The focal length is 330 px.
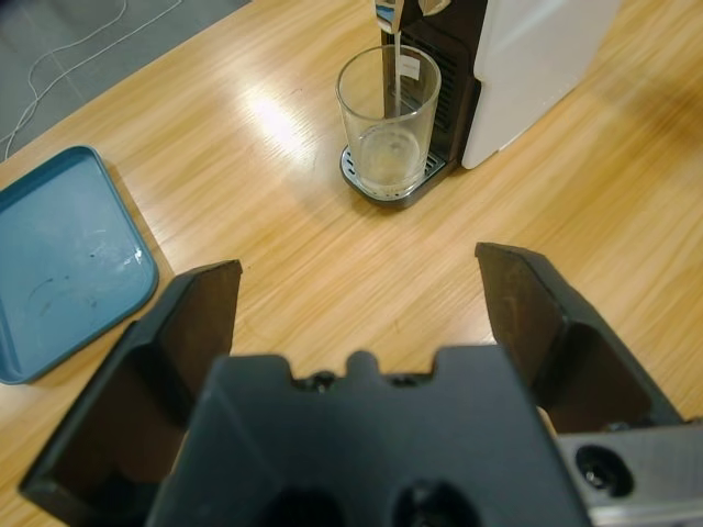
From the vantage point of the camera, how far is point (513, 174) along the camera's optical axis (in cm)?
31.6

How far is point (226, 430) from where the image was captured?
4.8 centimetres

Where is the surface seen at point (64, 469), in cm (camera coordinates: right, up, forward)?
(-4.8, -3.0, 5.1)

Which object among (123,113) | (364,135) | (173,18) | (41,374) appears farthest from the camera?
(173,18)

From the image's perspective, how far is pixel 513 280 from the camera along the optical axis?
3.87 inches

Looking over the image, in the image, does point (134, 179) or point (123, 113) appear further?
point (123, 113)

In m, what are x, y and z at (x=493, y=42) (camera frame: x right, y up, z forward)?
(0.082, 0.148, 0.197)

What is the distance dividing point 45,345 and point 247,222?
0.706 ft

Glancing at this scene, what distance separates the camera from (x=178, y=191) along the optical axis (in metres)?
0.346

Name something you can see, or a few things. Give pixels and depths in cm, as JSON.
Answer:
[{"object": "coffee", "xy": [387, 153], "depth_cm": 24.6}]

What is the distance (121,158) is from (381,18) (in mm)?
333

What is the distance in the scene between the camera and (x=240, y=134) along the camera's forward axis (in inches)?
14.45

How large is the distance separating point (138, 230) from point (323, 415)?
36.6cm

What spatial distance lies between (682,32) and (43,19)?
3392 millimetres

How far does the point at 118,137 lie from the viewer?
0.383 m

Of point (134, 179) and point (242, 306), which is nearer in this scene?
point (242, 306)

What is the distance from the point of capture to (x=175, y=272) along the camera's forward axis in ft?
1.018

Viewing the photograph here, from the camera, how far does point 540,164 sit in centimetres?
31.7
